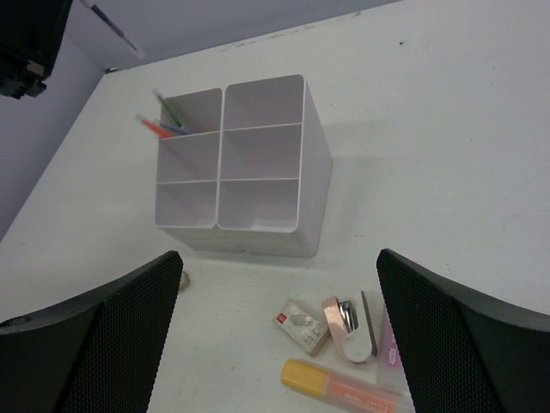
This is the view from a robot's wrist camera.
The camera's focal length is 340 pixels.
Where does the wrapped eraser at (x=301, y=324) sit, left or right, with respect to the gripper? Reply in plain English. Horizontally, the wrapped eraser at (x=301, y=324) is offset from the gripper to the right.
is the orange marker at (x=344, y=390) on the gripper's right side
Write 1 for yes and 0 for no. 1
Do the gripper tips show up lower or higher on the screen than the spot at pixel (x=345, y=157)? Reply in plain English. The gripper tips are lower in the image.
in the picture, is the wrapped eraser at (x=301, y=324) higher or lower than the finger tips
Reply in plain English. In the picture, the wrapped eraser at (x=301, y=324) appears lower than the finger tips.
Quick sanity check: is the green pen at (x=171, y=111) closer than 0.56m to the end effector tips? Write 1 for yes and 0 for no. 1
